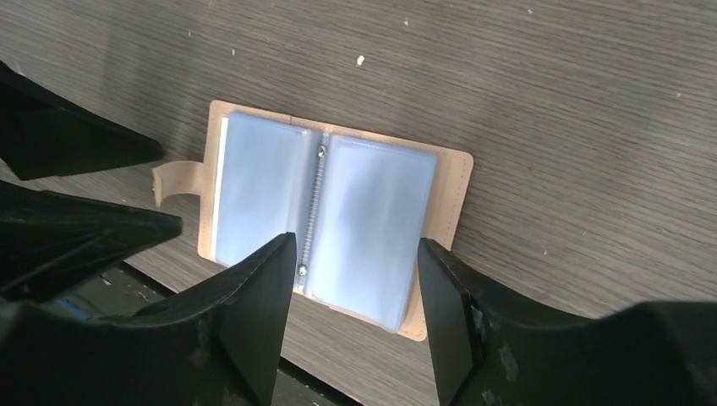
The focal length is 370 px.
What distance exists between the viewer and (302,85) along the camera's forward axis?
20.4cm

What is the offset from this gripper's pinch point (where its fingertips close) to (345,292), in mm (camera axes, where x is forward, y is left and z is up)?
(61, 6, -34)

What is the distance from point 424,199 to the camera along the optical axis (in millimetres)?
187

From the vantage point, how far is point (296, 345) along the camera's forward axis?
235 mm

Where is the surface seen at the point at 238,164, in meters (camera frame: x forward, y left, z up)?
(0.219, 0.073, 0.024)

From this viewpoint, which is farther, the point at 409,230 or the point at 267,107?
the point at 267,107

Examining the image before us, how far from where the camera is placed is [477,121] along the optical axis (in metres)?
0.177

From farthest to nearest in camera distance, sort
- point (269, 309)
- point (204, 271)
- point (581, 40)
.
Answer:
1. point (204, 271)
2. point (581, 40)
3. point (269, 309)

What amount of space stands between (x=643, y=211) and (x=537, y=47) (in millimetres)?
87

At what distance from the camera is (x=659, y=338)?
33mm

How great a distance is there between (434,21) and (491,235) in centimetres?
10.9

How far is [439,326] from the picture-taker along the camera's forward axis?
0.357 ft

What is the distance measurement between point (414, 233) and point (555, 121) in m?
0.085

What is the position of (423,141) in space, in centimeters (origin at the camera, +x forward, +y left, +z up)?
(18.7, -3.2, 3.2)

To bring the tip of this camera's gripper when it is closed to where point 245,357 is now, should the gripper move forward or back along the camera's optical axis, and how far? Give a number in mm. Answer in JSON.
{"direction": "back", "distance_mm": 61}

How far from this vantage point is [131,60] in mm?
242

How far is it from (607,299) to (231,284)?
17.0 centimetres

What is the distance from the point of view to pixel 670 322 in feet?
0.109

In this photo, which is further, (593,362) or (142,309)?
(142,309)

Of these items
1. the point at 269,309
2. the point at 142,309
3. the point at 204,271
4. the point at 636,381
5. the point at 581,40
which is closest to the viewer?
the point at 636,381

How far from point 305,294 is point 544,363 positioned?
18.1cm

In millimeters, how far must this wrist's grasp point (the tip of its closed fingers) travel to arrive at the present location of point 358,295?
69

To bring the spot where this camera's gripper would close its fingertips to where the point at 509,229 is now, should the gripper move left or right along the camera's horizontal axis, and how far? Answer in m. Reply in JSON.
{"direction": "right", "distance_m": 0.077}

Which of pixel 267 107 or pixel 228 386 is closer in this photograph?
pixel 228 386

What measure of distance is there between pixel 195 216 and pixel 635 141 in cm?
24.9

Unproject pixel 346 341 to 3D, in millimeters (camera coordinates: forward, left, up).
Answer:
(222, 9, -83)

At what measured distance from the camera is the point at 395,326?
8.06 inches
